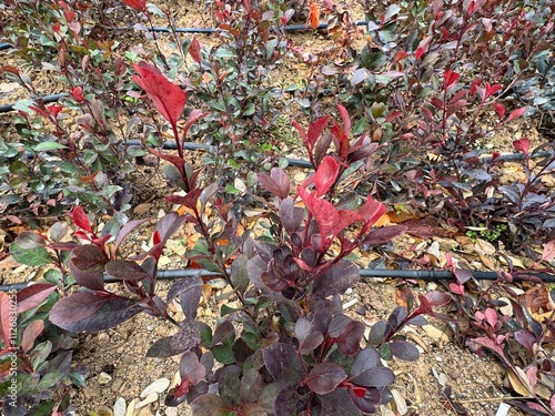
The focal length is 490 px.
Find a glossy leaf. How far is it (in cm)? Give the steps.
Location: (324, 377)
Edge pixels: (304, 383), (344, 371)
Size in pixels = √((344 − 304)² + (383 − 371)²) = 42 px
Real size ≈ 3.4 cm
Depth = focal length × real size ÷ size in pixels = 490 × 3.4 ÷ 42 = 39.7 cm
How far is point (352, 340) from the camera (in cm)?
43.3
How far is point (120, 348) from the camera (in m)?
0.671
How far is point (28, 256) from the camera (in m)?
0.515
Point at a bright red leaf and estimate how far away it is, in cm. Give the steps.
Location: (161, 91)
Edge pixels: (139, 62), (180, 115)
Size in pixels = √((180 − 139)² + (115 − 62)²) = 67 px
Real size ≈ 4.7 cm
Depth = focal length × real size ÷ size in pixels = 490 × 4.7 ÷ 67 = 34.4 cm
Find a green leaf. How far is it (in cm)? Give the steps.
Location: (30, 255)
Edge pixels: (10, 252), (49, 260)
Size in pixels = √((49 − 10)² + (260 − 252)²) = 40 px
Real size ≈ 4.2 cm
Depth = focal length × real size ÷ size in pixels = 490 × 4.2 ÷ 40 = 51.5 cm
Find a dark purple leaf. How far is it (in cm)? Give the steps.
Location: (91, 312)
Edge pixels: (49, 315), (141, 308)
Size in pixels = √((141 − 49)² + (315 − 308)²) = 92 px
Real size ≈ 7.8 cm
Depth = focal length × real size ÷ size in pixels = 490 × 7.8 ÷ 92 = 41.5 cm
